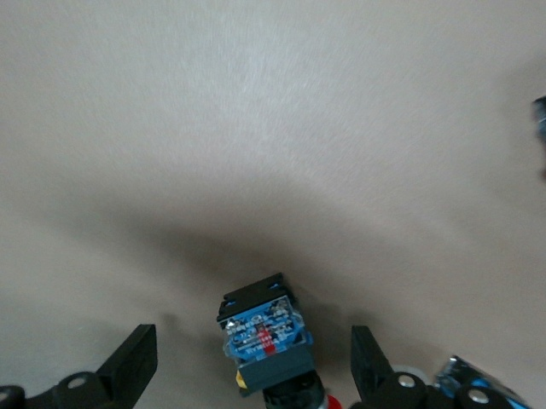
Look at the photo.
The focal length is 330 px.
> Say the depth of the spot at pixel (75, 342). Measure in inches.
6.6 inches.
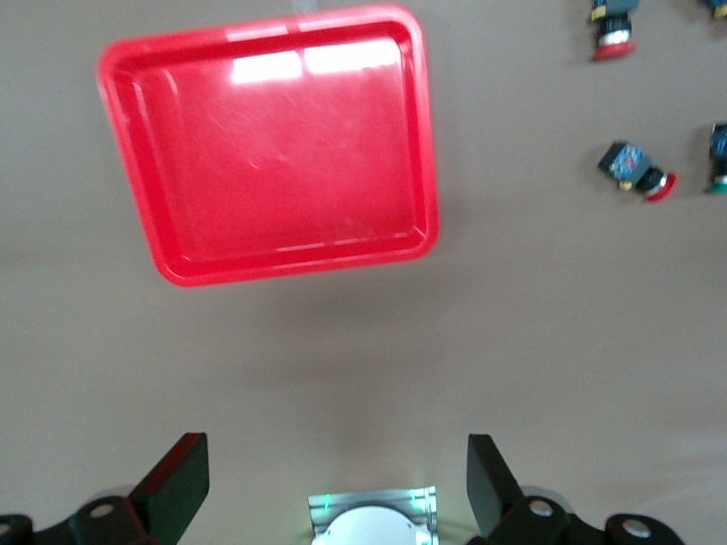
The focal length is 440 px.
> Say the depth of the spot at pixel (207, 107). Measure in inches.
18.8 inches.
